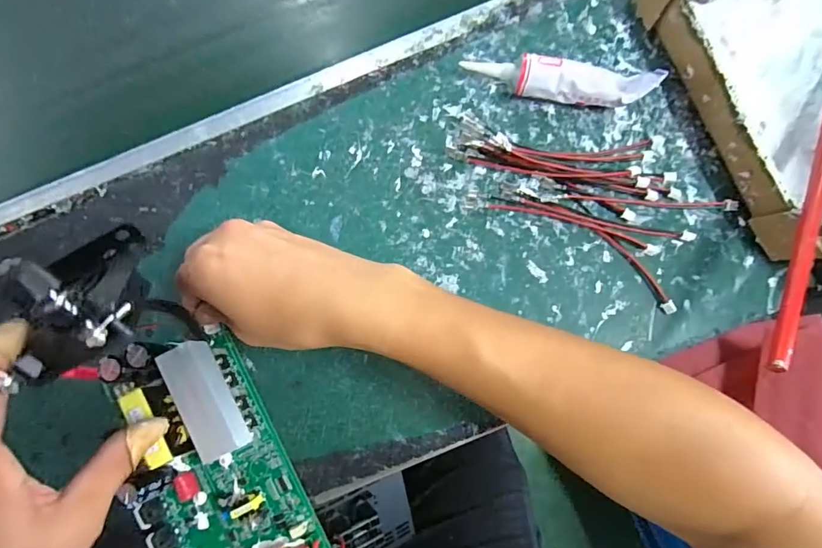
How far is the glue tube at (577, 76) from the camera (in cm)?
30.8
